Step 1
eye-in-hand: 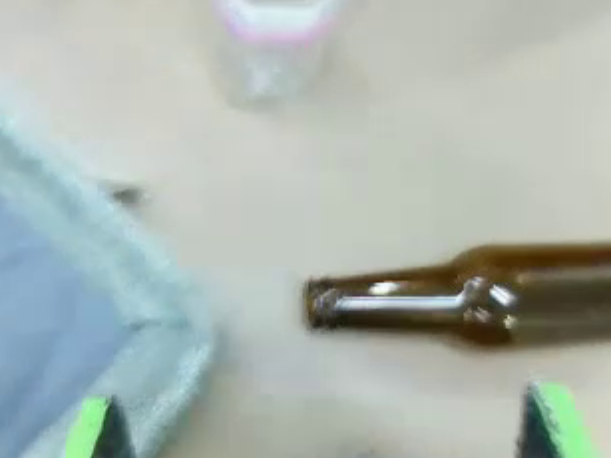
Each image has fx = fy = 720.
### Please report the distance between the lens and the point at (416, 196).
about 0.381 m

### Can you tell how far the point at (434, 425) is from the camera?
about 0.357 m

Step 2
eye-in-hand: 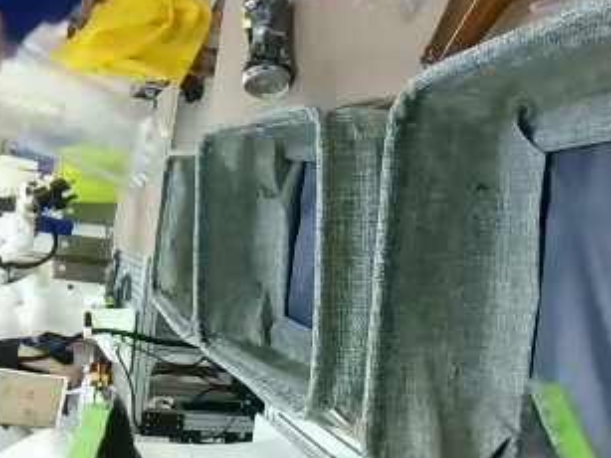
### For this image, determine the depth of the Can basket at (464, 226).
about 0.413 m

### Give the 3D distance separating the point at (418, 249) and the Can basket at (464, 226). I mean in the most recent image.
about 0.034 m

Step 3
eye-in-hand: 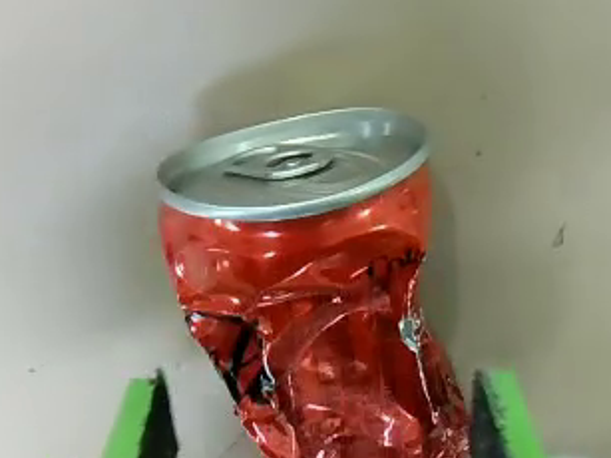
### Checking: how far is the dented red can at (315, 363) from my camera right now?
about 0.135 m

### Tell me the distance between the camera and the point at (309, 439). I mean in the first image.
about 0.347 m

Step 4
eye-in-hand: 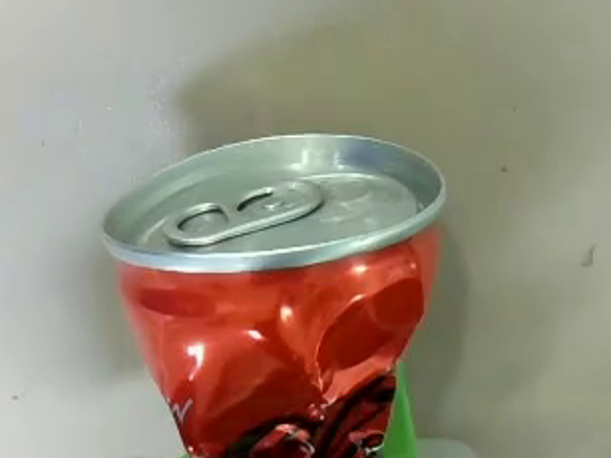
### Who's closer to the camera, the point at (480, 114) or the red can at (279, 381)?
the red can at (279, 381)

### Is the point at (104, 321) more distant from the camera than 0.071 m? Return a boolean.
true

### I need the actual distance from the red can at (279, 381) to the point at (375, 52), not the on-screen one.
about 0.066 m

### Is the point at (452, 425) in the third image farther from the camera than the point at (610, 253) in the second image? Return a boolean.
false

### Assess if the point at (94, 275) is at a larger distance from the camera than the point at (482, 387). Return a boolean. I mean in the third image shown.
true

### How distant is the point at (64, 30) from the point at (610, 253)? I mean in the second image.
about 2.393 m

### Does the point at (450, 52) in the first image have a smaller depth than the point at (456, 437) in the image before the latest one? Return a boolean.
false

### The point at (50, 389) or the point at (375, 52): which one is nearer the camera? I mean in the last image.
the point at (375, 52)

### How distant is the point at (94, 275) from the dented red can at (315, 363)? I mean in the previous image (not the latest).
about 0.067 m

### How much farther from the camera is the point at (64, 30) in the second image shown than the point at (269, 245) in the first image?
2.023 m

